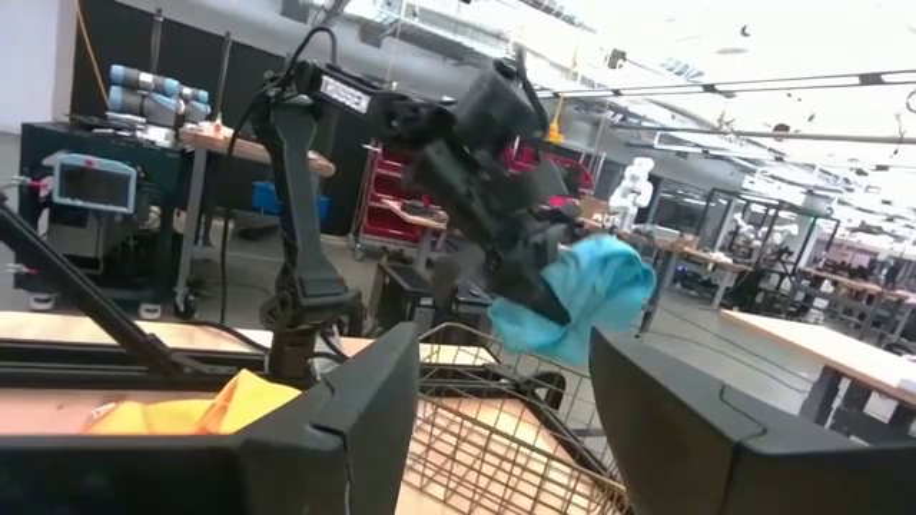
[INFO] the blue towel located at x=598, y=276 lateral side: Right.
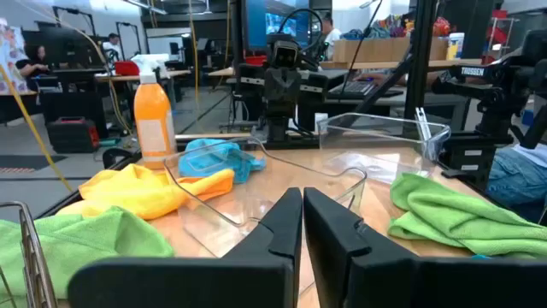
[INFO] the green cloth located at x=453, y=218 lateral side: Right.
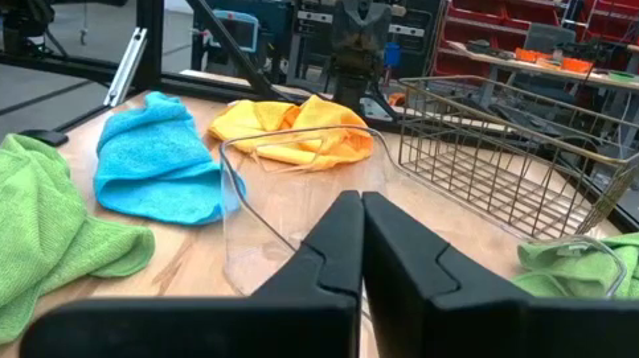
[INFO] the green cloth located at x=16, y=238 lateral side: Left.
